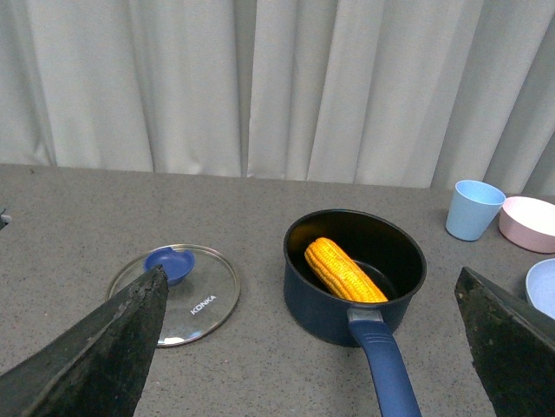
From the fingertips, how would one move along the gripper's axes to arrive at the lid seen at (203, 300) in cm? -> left: 10.5 cm / down: 25.2 cm / forward: 25.3 cm
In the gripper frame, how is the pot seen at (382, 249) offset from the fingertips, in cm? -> right: 13.9 cm / down: 21.9 cm / forward: 31.7 cm
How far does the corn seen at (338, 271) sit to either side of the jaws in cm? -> right: 6.5 cm
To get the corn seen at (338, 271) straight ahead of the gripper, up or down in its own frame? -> down
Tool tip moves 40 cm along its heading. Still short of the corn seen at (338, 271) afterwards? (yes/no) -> no
